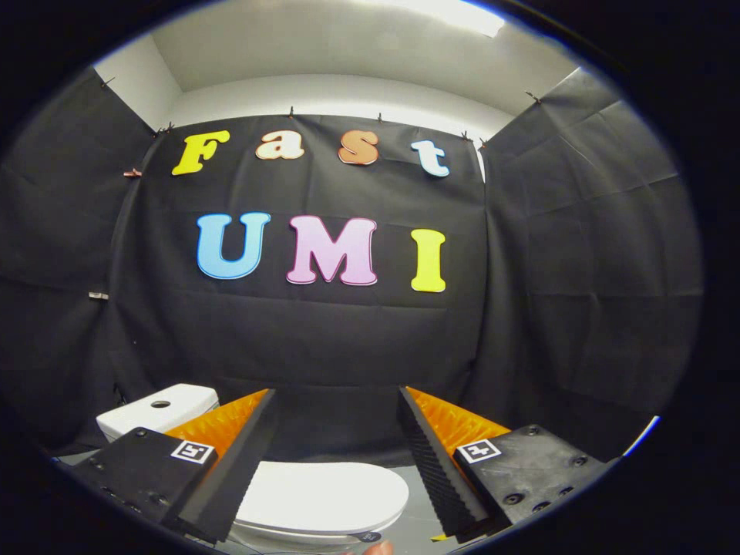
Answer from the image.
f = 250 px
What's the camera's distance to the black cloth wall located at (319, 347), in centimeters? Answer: 90.3 cm
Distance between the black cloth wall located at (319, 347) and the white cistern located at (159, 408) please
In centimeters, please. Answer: 63.7 cm
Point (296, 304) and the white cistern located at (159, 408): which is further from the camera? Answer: point (296, 304)
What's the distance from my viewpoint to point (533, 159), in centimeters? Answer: 85.7 cm
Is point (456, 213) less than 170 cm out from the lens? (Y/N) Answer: Y
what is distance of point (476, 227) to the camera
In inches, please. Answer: 44.9 in
